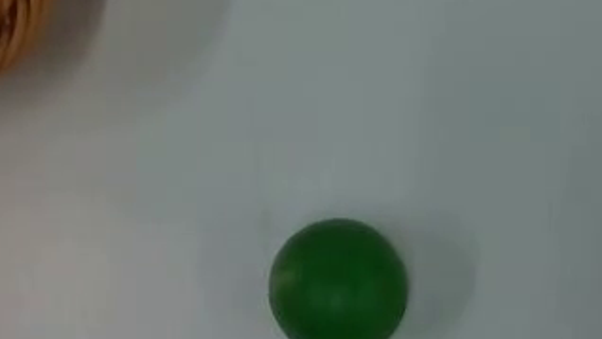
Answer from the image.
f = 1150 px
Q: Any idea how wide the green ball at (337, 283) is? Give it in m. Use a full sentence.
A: The green ball at (337, 283) has a width of 0.042 metres.
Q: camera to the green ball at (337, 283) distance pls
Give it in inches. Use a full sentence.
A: The estimated depth of the green ball at (337, 283) from the camera is 13.7 inches.
